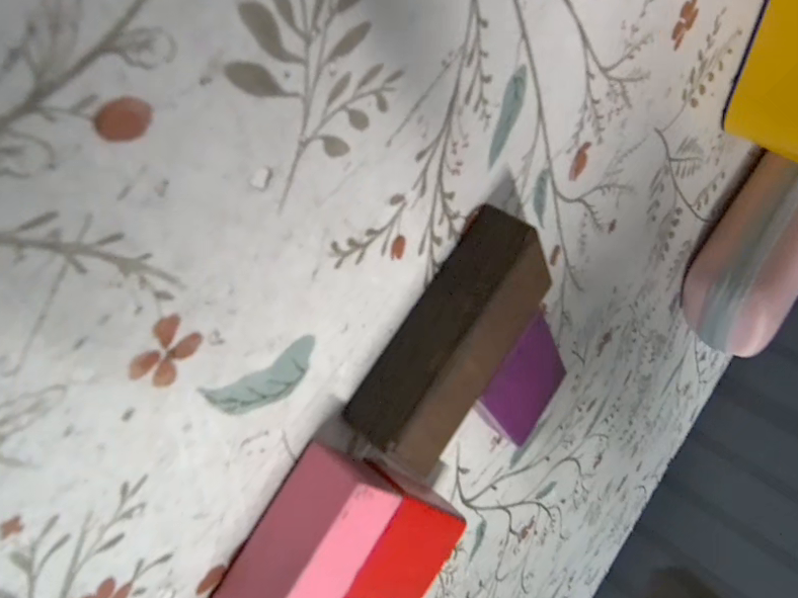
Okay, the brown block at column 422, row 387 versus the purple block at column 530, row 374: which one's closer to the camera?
the brown block
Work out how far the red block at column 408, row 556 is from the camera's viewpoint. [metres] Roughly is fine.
0.19 m
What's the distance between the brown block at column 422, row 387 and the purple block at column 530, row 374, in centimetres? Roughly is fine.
6 cm
